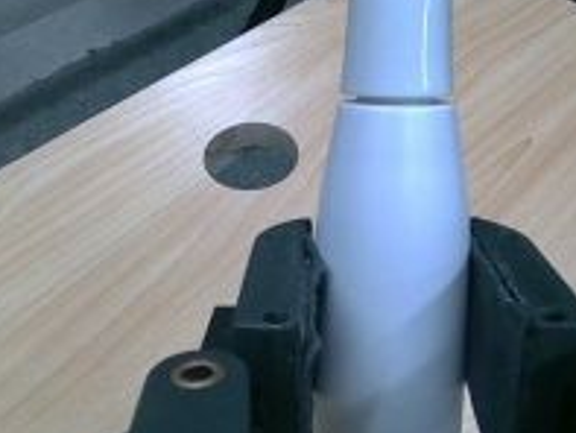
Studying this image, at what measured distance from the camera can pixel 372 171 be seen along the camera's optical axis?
8.6 cm

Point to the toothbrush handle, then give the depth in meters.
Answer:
(390, 326), 0.088 meters

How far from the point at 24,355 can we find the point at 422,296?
0.724 feet

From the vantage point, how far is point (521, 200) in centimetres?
30.5

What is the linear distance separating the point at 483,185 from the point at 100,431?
207 millimetres

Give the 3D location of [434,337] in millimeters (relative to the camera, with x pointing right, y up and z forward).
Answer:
(21, -17, 89)

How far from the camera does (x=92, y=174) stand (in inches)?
12.93

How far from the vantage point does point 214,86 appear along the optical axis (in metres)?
0.369

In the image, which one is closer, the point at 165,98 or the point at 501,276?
the point at 501,276

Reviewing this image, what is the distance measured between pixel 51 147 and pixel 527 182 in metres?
0.247

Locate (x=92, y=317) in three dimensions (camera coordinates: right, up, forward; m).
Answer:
(-0.083, -0.043, 0.274)

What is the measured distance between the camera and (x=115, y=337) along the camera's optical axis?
0.873 feet

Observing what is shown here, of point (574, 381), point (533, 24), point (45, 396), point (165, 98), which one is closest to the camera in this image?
point (574, 381)

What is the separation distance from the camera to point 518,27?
396 millimetres

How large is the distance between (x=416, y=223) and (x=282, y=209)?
223 millimetres

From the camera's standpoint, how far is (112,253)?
11.63 inches

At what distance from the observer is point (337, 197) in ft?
0.296

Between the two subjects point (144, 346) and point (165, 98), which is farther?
point (165, 98)
